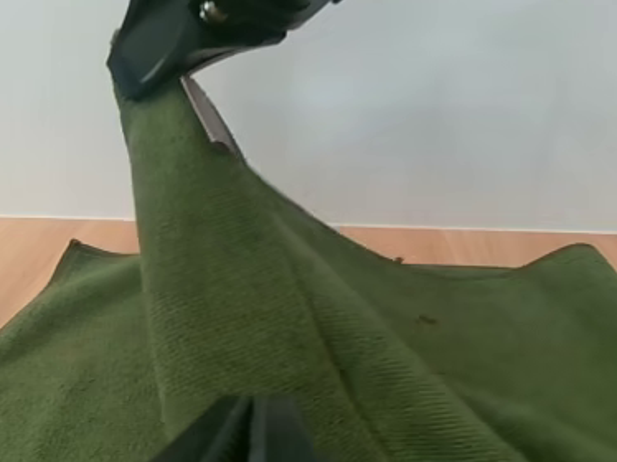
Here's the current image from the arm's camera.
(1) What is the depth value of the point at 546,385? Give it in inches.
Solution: 12.7 inches
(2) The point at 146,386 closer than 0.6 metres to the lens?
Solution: yes
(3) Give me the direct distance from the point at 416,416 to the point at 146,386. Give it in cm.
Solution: 14.0 centimetres
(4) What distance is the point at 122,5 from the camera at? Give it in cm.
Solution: 43.1 centimetres
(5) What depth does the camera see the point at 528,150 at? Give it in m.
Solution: 0.455 metres
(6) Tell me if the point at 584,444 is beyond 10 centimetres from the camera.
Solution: yes
